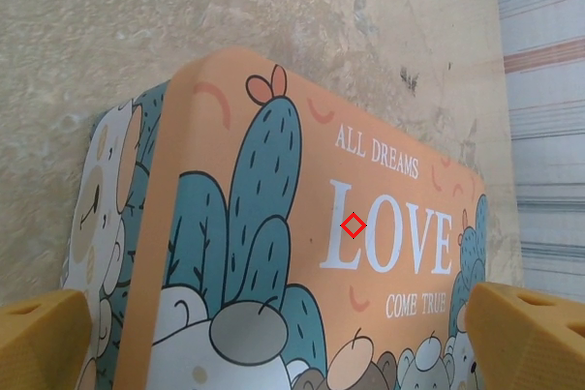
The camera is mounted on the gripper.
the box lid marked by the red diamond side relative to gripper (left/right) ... right
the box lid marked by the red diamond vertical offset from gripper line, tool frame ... 5 mm up
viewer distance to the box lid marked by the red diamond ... 116 mm
